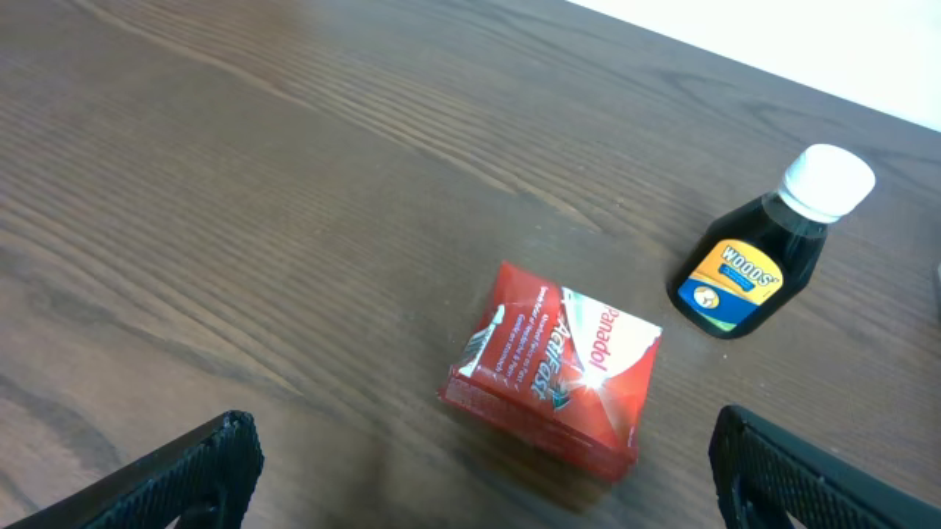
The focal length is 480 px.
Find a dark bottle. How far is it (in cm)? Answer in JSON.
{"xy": [746, 271], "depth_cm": 23.4}
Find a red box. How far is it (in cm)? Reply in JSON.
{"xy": [550, 375], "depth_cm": 20.3}
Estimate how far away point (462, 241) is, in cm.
28.8
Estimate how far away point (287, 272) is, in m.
0.255
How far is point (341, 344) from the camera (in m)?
0.234
